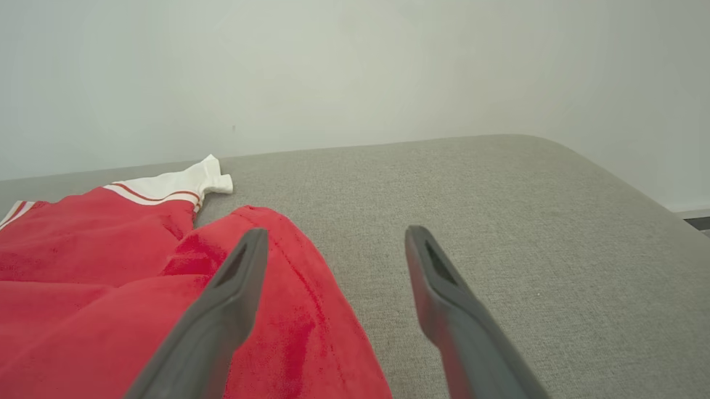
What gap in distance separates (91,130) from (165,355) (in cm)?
71.6

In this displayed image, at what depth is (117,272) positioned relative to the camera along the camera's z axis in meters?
0.26

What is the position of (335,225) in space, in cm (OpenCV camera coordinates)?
(-1.7, 2.3, 30.9)

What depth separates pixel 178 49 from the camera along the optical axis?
58.0 centimetres

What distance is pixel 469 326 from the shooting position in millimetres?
74

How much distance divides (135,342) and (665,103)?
0.88 metres

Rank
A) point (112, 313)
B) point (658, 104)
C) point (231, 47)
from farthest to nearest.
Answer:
point (658, 104), point (231, 47), point (112, 313)

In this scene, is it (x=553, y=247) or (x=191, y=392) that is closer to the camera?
(x=191, y=392)

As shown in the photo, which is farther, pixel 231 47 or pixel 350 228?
pixel 231 47

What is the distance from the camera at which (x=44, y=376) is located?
0.16m

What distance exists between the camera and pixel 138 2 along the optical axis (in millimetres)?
549

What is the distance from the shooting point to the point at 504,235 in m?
0.29

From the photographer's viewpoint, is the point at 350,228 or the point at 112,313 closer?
the point at 112,313

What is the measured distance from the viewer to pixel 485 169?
40.5cm

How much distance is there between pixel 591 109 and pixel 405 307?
24.71 inches

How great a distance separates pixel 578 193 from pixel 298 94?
450 mm

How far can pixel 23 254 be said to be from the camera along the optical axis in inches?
10.84

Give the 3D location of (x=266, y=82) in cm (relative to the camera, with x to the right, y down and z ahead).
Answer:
(-14.9, -19.5, 60.9)

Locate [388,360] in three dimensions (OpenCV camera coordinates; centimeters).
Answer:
(1.9, 9.3, 19.8)

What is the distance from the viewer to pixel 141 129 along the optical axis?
627 millimetres

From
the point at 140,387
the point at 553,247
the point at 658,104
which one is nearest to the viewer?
the point at 140,387

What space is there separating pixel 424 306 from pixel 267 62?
1.933 ft

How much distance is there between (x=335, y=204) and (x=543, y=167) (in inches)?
9.66
